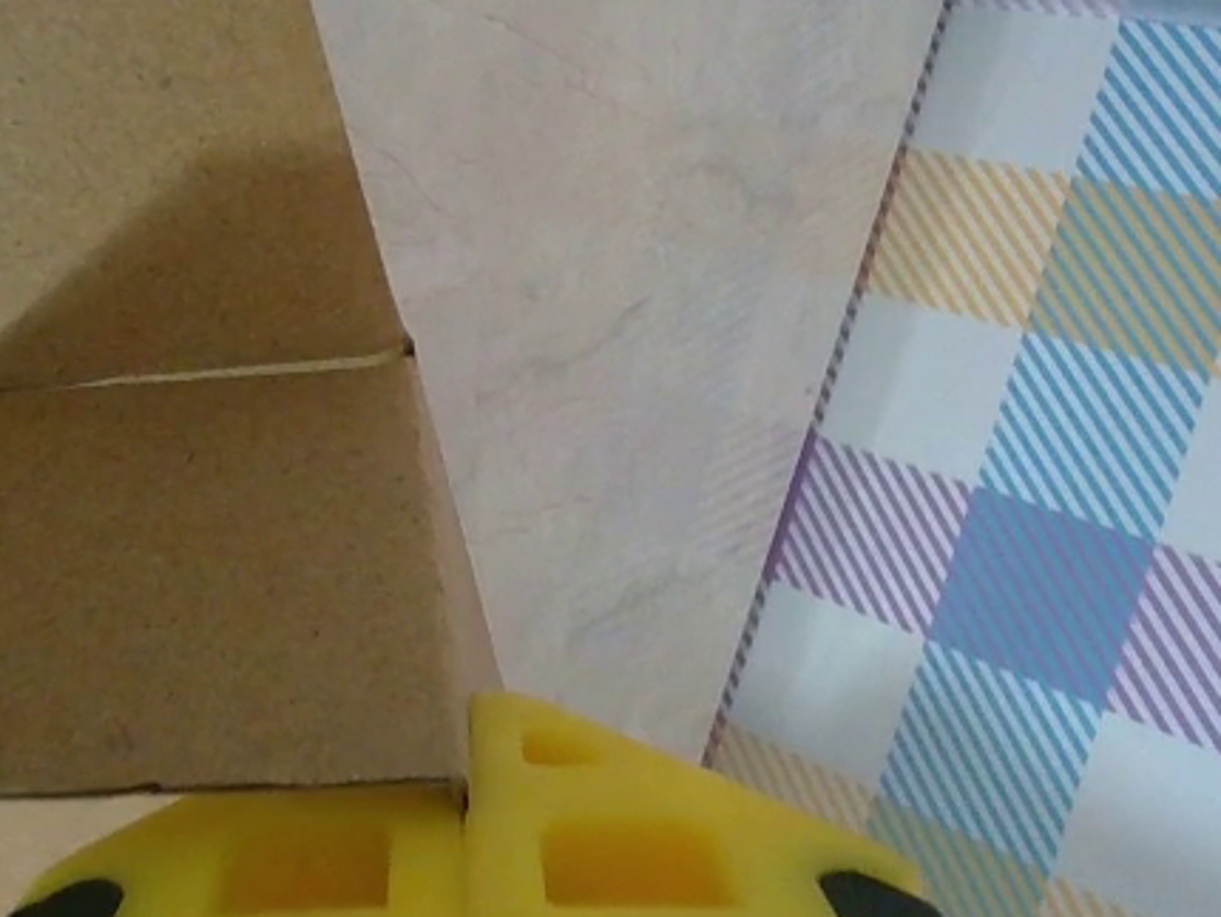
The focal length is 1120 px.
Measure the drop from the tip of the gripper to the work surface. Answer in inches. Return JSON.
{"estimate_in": 4.7}
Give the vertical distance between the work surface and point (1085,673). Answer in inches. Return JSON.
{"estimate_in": 5.9}
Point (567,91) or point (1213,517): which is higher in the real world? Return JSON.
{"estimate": "point (1213,517)"}
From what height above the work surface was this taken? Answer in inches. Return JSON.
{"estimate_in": 6.4}
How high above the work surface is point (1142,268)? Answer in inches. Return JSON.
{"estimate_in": 4.6}
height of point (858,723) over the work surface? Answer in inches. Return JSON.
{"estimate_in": 2.2}
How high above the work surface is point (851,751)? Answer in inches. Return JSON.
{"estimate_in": 2.2}
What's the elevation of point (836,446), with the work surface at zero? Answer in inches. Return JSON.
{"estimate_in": 0.0}
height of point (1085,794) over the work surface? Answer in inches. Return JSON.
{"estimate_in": 6.5}
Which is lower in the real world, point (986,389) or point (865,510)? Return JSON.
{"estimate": "point (865,510)"}
